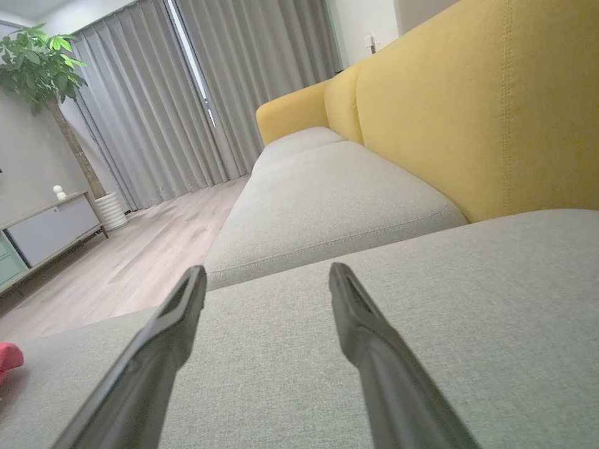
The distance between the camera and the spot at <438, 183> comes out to 75.3 centimetres.
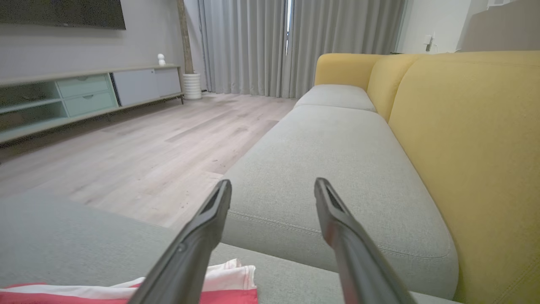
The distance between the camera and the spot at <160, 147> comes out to 157.6 centimetres.
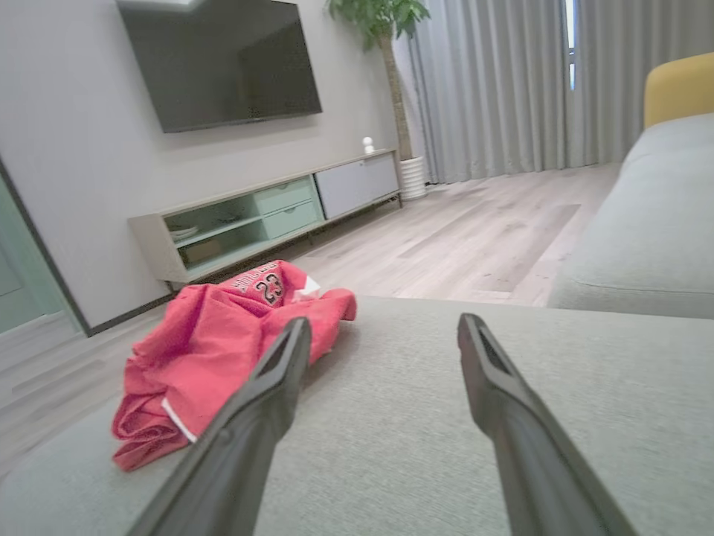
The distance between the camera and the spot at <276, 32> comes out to 254.4 centimetres.
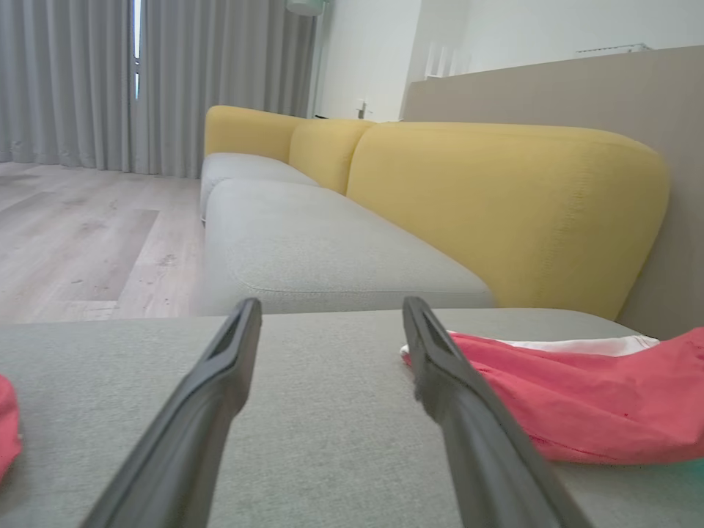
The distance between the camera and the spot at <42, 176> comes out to 243.7 centimetres.
